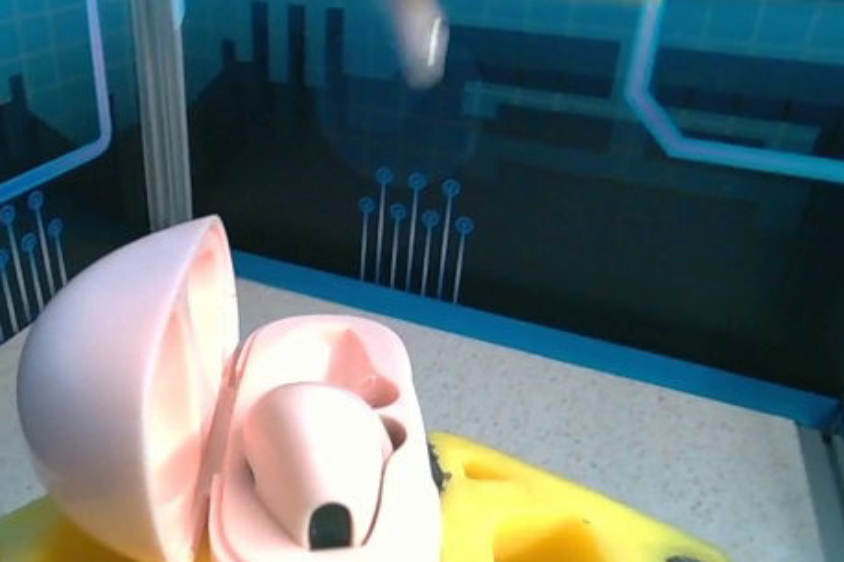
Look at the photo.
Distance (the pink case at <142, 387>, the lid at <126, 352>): 0.4 centimeters.
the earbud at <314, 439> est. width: 1.2 centimeters.
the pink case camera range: 5.5 centimeters.
